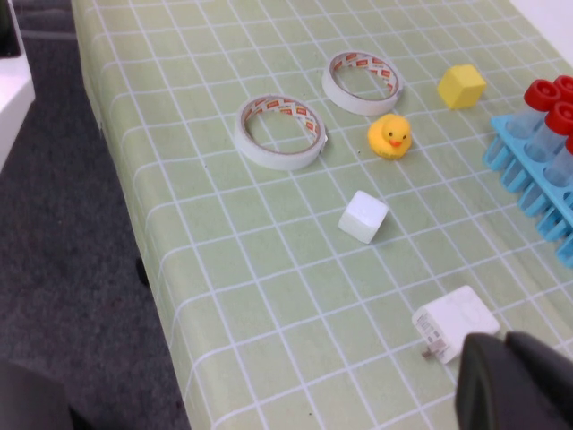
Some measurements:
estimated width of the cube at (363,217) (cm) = 3.4
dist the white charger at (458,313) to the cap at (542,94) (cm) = 24.0
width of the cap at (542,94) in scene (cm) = 3.1
